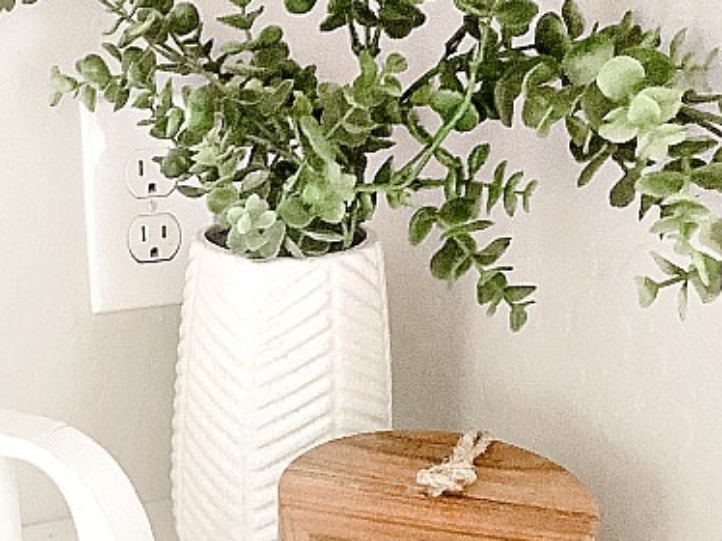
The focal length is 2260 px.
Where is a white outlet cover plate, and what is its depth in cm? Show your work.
Pixel: (124, 211)
Endpoints: (107, 107), (145, 306)
Size in the image = sqrt((145 - 107)^2 + (306 - 107)^2) = 203 px
Real size ≈ 10.3 cm
Depth = focal length * real size / size in the image = 2260 * 10.3 / 203 = 114.7 cm
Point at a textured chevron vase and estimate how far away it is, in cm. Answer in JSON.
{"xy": [269, 397], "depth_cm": 102.1}
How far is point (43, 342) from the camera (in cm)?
115.9
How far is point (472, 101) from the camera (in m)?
0.935
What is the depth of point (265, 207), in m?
0.973
